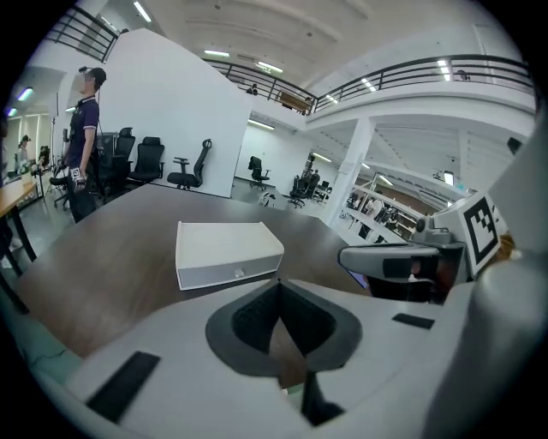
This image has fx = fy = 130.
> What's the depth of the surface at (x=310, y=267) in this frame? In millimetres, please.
Roughly 404 mm.
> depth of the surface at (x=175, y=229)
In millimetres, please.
348 mm from the camera.
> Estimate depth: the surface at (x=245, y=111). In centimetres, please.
Roughly 205.9 cm.
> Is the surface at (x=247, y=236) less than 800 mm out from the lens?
Yes
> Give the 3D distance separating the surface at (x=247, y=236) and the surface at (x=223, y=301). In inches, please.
That's roughly 10.6 in.
